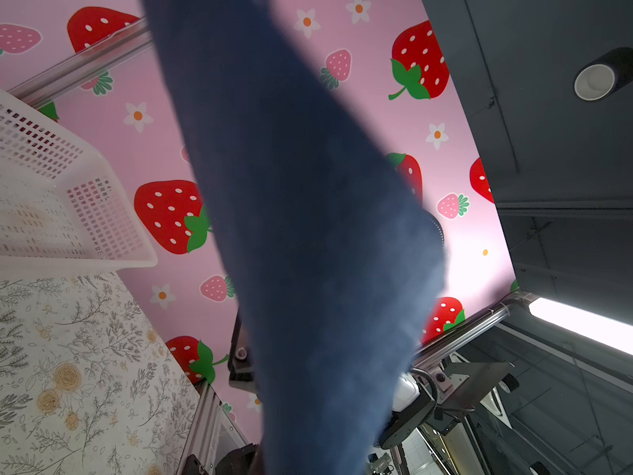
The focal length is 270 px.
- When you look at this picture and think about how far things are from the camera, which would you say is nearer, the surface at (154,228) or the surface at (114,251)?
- The surface at (114,251).
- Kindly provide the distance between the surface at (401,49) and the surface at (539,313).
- Approx. 737 mm.
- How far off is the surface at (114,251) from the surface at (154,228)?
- Approx. 121 mm.
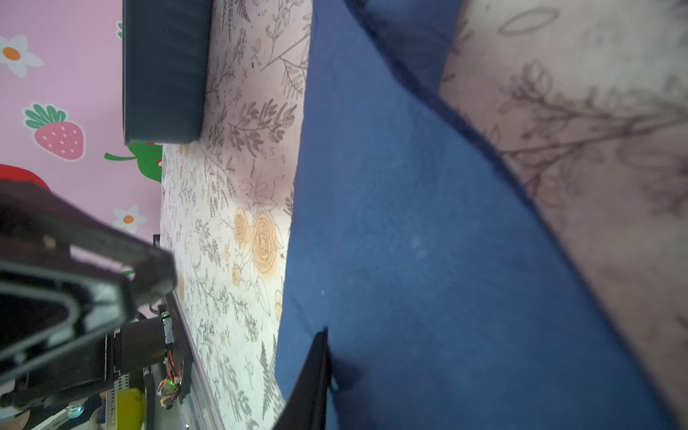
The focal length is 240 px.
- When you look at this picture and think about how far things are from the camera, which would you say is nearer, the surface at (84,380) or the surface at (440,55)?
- The surface at (440,55).
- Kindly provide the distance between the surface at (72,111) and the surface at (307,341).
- Approx. 663 mm.
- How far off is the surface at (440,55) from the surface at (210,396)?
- Approx. 330 mm.
